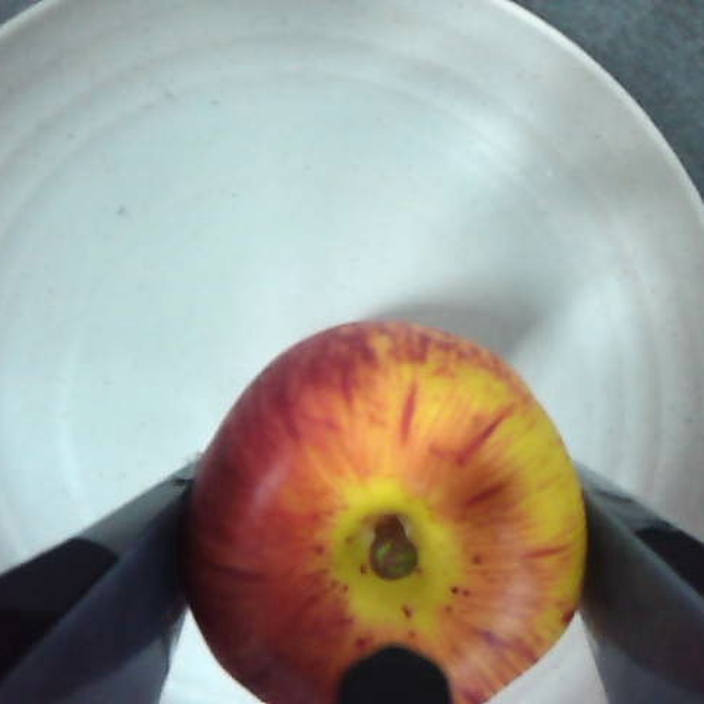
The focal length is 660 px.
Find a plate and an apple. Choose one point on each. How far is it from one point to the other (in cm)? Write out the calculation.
Plate: at (159, 189), depth ≈ 16.5 cm
Apple: at (387, 490), depth ≈ 9.5 cm
Gap in the image plane ≈ 8.3 cm
Depth gap = 16.5 − 9.5 = 7.0 cm
Straight-line distance = √(gap in the image plane² + depth gap²) = √(8.3² + 7.0²) = 10.9 cm
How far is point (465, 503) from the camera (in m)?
0.096
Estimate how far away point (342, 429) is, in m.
0.096
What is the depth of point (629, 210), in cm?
15.5
